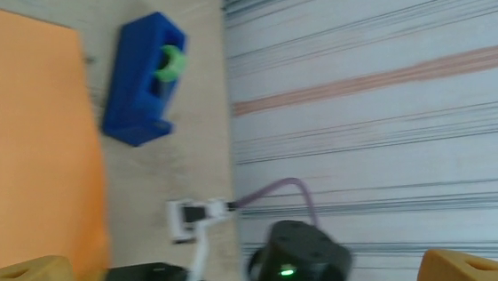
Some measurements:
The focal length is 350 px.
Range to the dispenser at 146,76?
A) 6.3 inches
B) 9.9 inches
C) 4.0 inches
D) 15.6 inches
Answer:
D) 15.6 inches
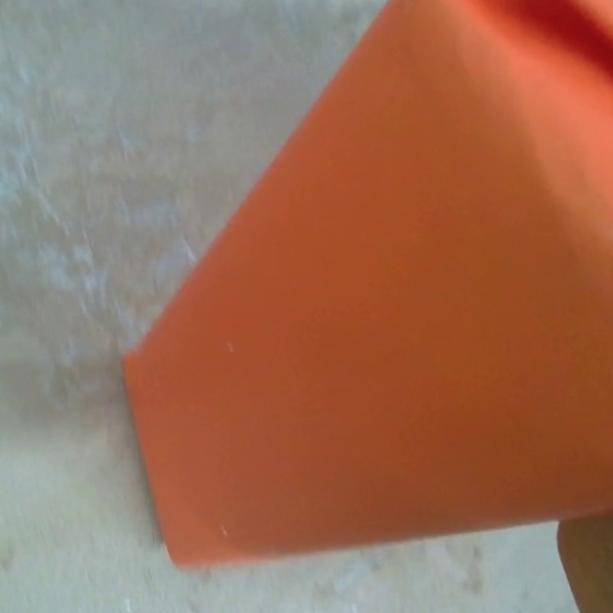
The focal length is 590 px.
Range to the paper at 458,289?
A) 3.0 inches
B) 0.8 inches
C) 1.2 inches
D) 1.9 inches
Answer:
A) 3.0 inches
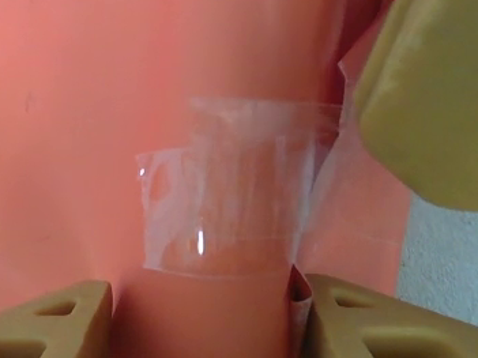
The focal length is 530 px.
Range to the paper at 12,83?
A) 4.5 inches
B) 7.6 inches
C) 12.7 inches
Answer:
A) 4.5 inches
